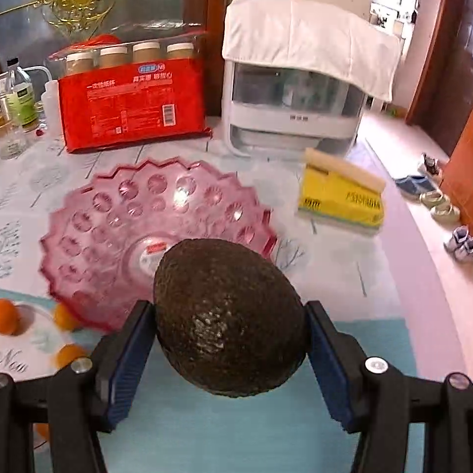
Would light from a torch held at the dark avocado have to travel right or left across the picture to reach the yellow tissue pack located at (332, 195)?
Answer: right
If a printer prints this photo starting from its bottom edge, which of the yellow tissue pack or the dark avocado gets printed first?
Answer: the dark avocado
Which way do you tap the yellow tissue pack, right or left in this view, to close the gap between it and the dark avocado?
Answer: left
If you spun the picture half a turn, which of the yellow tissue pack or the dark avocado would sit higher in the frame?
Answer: the dark avocado
